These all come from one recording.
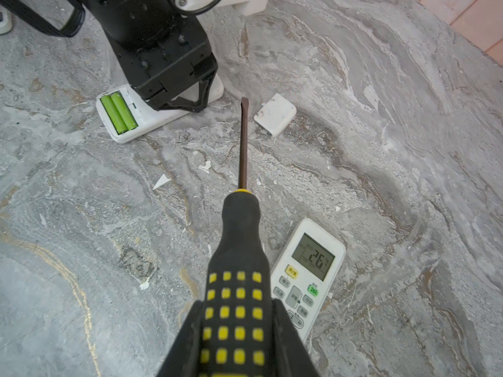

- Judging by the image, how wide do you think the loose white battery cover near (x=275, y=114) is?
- 3.8 cm.
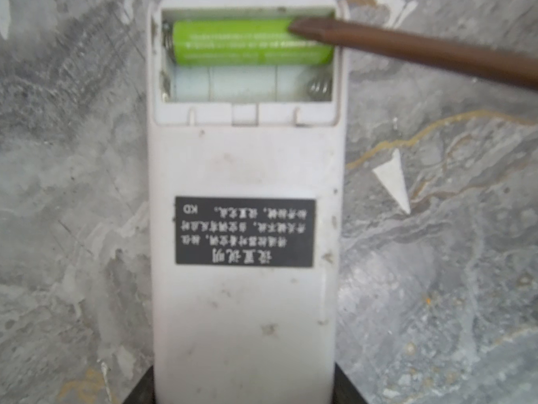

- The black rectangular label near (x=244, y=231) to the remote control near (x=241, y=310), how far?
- 2.0 cm.
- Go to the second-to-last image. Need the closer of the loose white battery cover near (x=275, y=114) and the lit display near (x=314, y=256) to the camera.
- The lit display.
